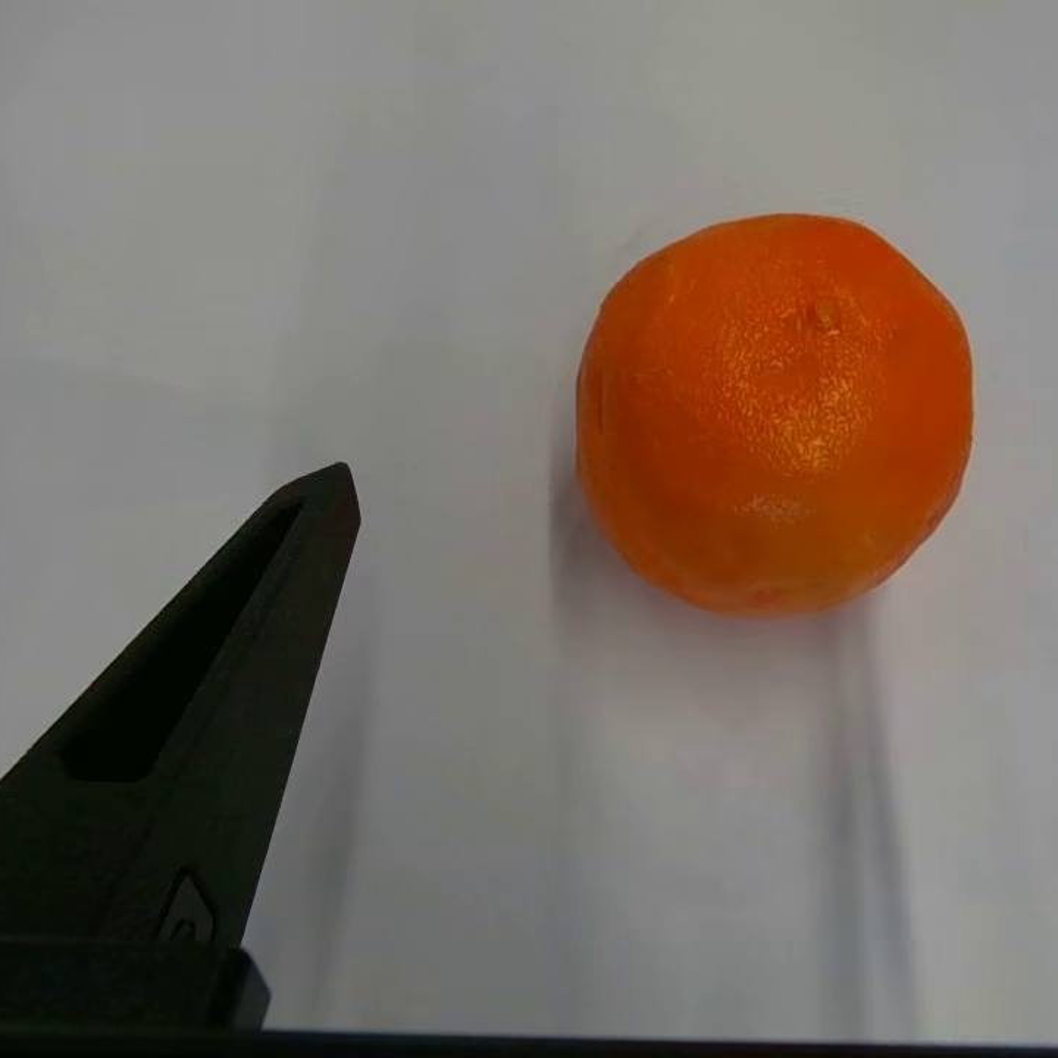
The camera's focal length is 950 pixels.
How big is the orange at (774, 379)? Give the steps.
Actual size ≈ 7.3 cm
Edges: (774, 215), (774, 614)
Apparent size = 614 - 215 = 399 px
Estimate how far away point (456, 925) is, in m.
0.18
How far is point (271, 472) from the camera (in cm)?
22.4
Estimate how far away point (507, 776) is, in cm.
19.8
